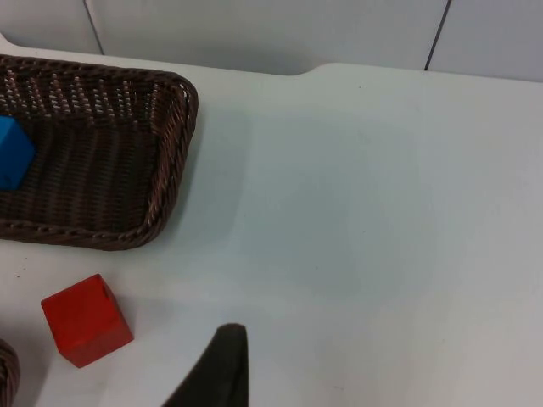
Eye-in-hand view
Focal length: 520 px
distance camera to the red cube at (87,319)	406 millimetres.
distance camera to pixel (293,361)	436 millimetres.
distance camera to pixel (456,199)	518 millimetres.
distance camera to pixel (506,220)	506 millimetres.
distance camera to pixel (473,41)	559 millimetres.
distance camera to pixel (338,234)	498 millimetres.
